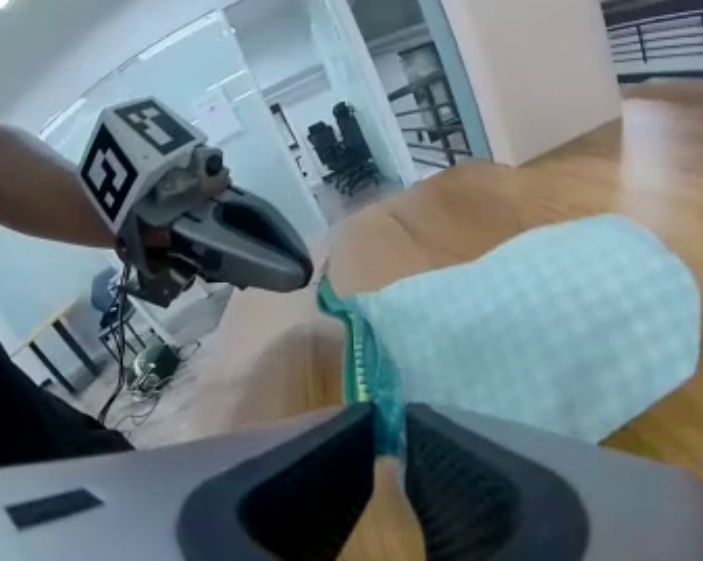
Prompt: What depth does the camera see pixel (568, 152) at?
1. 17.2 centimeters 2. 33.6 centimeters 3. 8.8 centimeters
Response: 2

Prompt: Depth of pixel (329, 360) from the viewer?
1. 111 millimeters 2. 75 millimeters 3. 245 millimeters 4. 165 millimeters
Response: 3

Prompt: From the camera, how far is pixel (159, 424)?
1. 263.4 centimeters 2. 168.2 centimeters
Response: 2

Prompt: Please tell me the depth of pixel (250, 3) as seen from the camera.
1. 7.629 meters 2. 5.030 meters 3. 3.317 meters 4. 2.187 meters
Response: 4

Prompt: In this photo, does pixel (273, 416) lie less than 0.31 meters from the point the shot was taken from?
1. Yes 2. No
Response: 1

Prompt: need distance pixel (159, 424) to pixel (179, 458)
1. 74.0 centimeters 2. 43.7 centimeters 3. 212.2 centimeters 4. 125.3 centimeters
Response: 3

